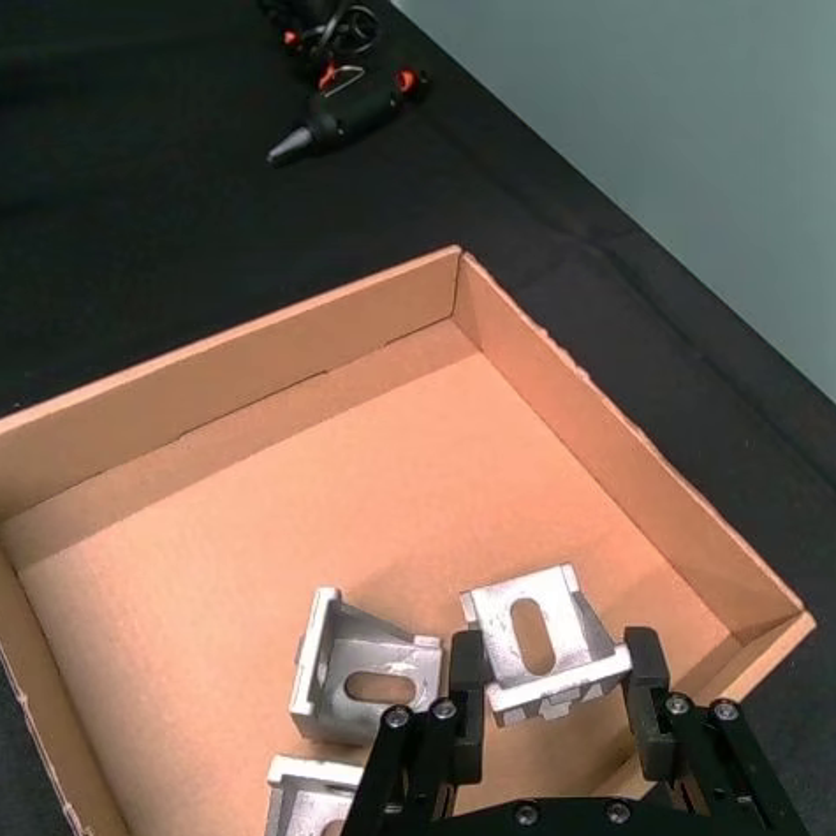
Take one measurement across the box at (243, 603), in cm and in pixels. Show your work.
True size ~ 20.6 cm
Edge pixels: (14, 690), (653, 449)
Size in pixels = sqrt((653 - 14)**2 + (690 - 449)**2) = 683 px
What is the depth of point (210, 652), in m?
0.22
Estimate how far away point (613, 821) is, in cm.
10.1
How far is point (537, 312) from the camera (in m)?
0.34
